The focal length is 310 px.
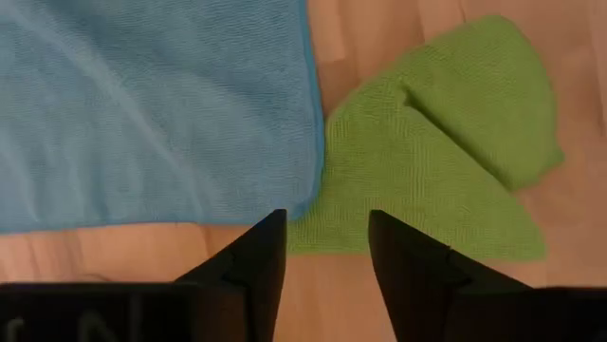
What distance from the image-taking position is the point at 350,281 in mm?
214

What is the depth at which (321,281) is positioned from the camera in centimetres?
21.8

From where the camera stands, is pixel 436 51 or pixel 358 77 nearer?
pixel 436 51

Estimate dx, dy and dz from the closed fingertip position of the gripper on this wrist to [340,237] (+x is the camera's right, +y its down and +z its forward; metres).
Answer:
(0.011, 0.020, 0.078)

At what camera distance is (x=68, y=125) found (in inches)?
9.47

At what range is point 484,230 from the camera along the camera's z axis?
7.21 inches

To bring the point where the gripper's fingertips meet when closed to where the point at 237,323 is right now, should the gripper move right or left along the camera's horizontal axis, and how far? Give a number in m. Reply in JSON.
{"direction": "left", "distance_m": 0.022}

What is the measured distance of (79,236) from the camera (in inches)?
9.71

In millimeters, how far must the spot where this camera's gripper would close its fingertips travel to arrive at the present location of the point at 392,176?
80

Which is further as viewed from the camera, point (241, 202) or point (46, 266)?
point (46, 266)

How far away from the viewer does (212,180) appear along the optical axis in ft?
0.738

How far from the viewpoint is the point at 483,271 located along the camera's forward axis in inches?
2.53

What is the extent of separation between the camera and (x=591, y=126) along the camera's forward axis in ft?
0.603

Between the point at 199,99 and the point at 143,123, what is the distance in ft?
0.160

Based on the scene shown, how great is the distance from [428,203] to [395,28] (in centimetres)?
11.4

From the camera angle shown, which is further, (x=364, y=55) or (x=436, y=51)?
(x=364, y=55)

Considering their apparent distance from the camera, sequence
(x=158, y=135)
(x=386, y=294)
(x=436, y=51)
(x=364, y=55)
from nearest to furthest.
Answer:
1. (x=386, y=294)
2. (x=436, y=51)
3. (x=364, y=55)
4. (x=158, y=135)

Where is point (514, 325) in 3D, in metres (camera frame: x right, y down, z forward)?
(0.030, 0.022, 0.044)

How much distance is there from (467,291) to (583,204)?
0.636ft

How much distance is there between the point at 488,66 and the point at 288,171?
5.29 inches

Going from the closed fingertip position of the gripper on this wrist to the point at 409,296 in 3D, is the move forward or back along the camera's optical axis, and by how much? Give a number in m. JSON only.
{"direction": "back", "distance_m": 0.034}

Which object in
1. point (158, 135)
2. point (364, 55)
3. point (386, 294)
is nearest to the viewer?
point (386, 294)

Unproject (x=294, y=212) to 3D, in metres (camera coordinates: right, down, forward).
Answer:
(-0.007, 0.024, 0.194)

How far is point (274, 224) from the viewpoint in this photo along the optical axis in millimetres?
91

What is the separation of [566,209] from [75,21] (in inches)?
14.53

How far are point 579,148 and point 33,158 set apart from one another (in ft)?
1.294

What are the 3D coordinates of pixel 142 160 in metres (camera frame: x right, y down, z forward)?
(-0.124, -0.011, 0.233)
